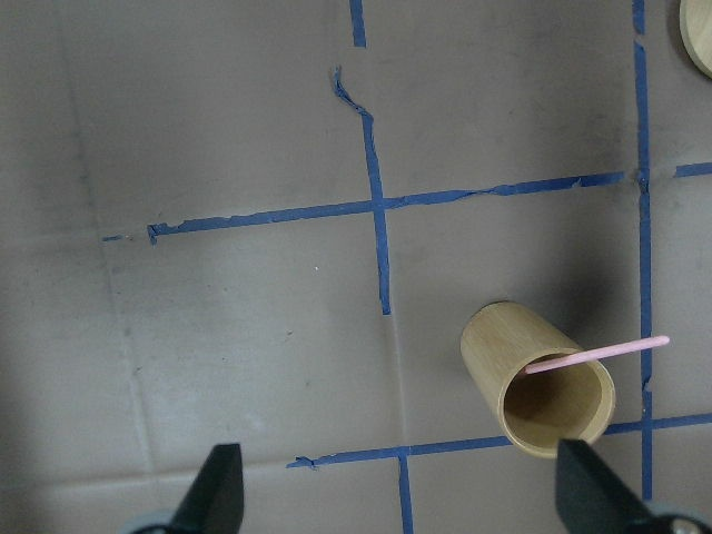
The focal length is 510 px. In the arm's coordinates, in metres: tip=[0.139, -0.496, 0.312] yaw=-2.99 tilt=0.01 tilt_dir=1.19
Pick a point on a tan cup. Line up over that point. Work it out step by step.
Tan cup: at (540, 408)
Where the gripper would land: (375, 294)
Offset right in the image ≈ 0.133 m
Offset up in the image ≈ -0.089 m
Image right, in the arm's axes = (cos(yaw), sin(yaw)) = (cos(-2.99), sin(-2.99)) = (-0.989, -0.151)
Image up, in the arm's axes = (-sin(yaw), cos(yaw)) = (0.151, -0.989)
Move = offset right · image right + offset up · image up = 0.133 · (-0.989, -0.151) + (-0.089) · (0.151, -0.989) = (-0.145, 0.068) m
Goal = tip + move = (0.139, -0.496) + (-0.145, 0.068) = (-0.006, -0.428) m
Distance to move = √((-0.145)² + 0.068²) = 0.160 m
Lined up before moving (within 0.02 m)? 0.160 ≥ 0.02, so no
